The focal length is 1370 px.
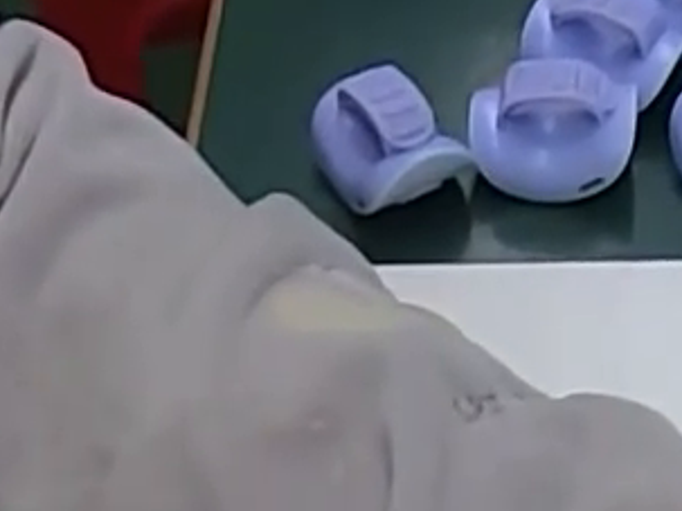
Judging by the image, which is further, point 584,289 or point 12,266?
point 584,289

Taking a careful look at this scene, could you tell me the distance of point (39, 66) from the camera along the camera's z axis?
268mm

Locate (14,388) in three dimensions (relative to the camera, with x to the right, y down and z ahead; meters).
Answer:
(-0.055, 0.023, 0.234)

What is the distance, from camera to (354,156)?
34.6 cm

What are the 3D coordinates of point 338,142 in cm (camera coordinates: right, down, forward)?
(-0.1, -2.8, 34.8)

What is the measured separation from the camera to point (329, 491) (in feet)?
0.68

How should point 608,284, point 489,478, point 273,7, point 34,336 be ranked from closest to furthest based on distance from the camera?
point 489,478 < point 34,336 < point 608,284 < point 273,7

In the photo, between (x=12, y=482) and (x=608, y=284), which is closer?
(x=12, y=482)

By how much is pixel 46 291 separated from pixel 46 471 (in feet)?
0.10

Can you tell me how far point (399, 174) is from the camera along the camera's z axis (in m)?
0.33

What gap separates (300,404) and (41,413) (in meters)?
0.05

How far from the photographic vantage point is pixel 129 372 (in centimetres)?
23.0

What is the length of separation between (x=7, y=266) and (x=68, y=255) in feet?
0.03

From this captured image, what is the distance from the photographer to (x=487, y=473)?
214mm

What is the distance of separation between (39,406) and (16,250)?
2.8 cm

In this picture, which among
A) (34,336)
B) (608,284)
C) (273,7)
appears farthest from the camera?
(273,7)

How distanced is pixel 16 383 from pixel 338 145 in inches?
5.35

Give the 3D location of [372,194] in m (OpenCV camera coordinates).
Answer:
(0.008, -0.015, 0.335)

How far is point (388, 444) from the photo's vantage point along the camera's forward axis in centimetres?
21.0

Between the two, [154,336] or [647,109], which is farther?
[647,109]

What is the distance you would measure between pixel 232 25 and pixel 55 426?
0.65 meters

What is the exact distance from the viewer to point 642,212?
0.36 meters

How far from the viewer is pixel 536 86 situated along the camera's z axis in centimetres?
33.5
